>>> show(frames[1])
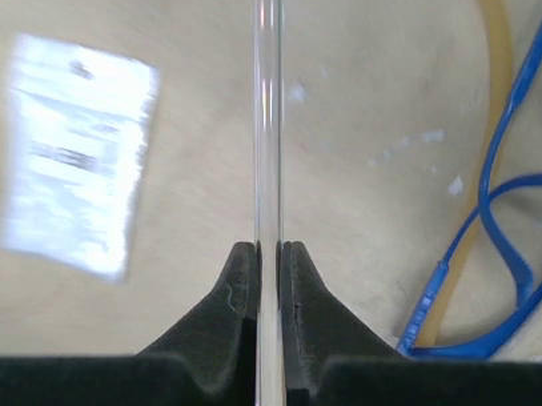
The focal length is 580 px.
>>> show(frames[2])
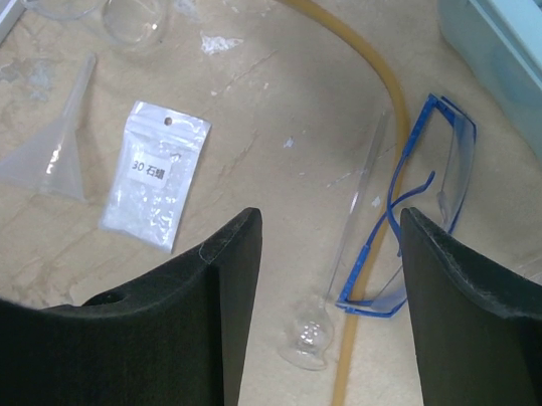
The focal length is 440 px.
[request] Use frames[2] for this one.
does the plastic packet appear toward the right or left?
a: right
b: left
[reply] b: left
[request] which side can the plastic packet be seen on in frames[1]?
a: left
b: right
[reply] a: left
